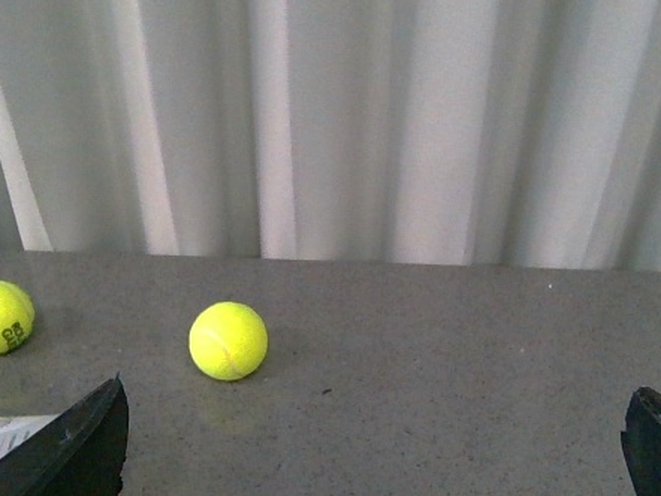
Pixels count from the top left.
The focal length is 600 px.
(1) Please report the distance between the lens and the spot at pixel (434,242). Use cm. Format: JSON
Solution: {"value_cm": 71.9}
(2) So how far is the spot at pixel (537,272) from the spot at pixel (187,241) in cm? Format: JSON
Solution: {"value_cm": 42.6}
(3) Say the depth of the spot at pixel (57,184). Use cm. Format: JSON
Solution: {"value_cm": 70.2}
(4) Distance of the spot at pixel (567,280) from the lens in cm? Format: JSON
Solution: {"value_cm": 70.5}
(5) how much further back is the spot at pixel (537,272) compared to the spot at pixel (588,47)
Use cm. Format: JSON
Solution: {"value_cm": 11.2}
(6) distance camera the spot at pixel (494,147)
Use cm. Format: JSON
Solution: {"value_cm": 67.8}
